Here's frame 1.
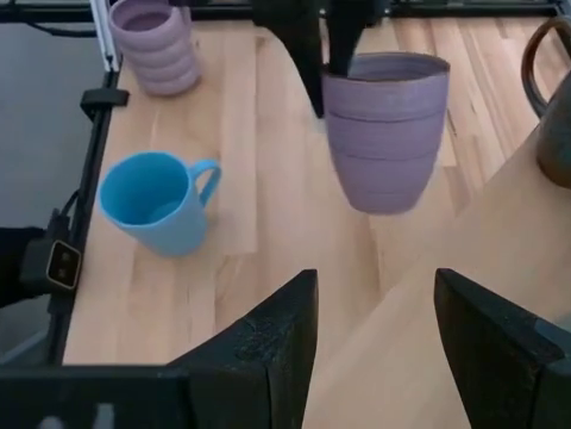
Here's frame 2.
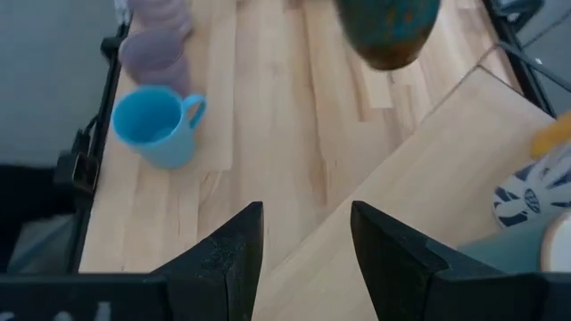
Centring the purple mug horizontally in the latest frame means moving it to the right.
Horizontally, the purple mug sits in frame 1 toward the right.
